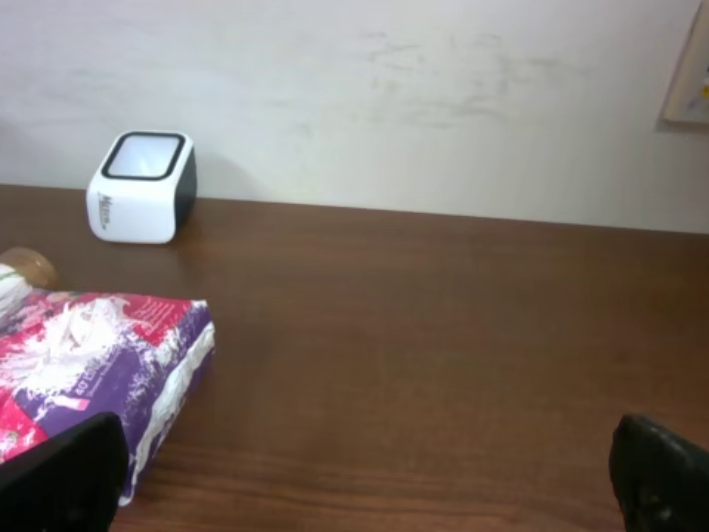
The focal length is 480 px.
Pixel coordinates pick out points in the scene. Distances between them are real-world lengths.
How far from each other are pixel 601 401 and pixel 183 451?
0.943 feet

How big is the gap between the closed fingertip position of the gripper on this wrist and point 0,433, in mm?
226

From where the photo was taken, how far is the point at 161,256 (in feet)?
1.619

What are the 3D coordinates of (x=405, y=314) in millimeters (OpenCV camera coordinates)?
(46, 43, 428)

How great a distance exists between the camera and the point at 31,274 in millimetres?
380

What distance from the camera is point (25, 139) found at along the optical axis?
0.612m

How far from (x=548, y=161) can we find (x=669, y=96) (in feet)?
0.479

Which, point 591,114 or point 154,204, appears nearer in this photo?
point 154,204

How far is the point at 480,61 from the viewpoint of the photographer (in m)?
0.535

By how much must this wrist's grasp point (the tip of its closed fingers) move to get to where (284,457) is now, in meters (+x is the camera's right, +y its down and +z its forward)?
(-0.044, 0.081, 0.194)

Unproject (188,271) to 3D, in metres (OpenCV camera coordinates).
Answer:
(-0.162, 0.005, 0.470)

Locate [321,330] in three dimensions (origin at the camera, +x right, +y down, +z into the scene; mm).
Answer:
(-27, 53, 400)

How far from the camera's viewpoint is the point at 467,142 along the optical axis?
581mm

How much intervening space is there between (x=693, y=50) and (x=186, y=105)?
0.576 metres

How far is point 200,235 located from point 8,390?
0.308 m

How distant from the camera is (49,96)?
58.4cm

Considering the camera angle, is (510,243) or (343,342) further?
(510,243)

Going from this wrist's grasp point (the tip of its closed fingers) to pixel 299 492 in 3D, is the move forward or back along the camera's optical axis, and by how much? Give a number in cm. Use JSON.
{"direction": "forward", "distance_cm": 17.4}

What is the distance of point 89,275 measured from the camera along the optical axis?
0.456 meters

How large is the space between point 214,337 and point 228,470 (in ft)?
0.420

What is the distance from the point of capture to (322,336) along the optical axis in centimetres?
39.4

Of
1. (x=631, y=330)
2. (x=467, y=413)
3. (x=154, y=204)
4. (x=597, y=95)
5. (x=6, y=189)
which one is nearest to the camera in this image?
(x=467, y=413)

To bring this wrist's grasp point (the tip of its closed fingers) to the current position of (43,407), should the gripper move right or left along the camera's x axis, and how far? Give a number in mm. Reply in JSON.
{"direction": "left", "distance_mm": 157}

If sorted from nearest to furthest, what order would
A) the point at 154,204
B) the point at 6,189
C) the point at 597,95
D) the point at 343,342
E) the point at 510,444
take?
1. the point at 510,444
2. the point at 343,342
3. the point at 154,204
4. the point at 597,95
5. the point at 6,189

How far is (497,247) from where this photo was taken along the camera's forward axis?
551mm

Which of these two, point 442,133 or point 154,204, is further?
point 442,133

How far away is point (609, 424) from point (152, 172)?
0.478m
